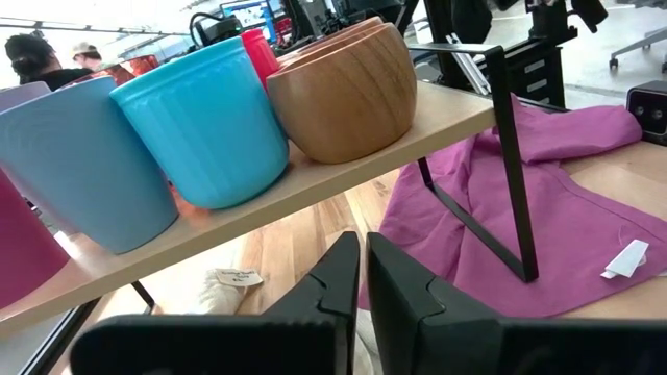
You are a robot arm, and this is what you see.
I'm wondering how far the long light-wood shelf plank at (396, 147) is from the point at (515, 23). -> 4292 mm
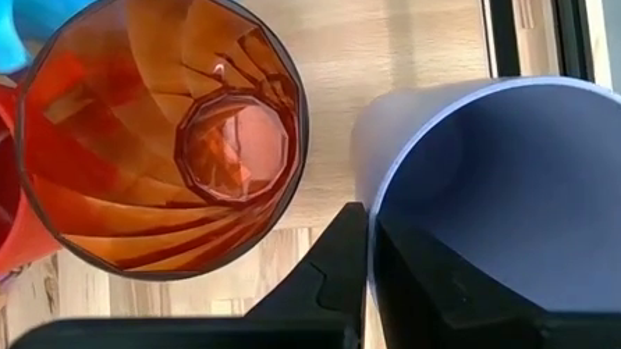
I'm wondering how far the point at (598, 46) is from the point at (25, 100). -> 418 mm
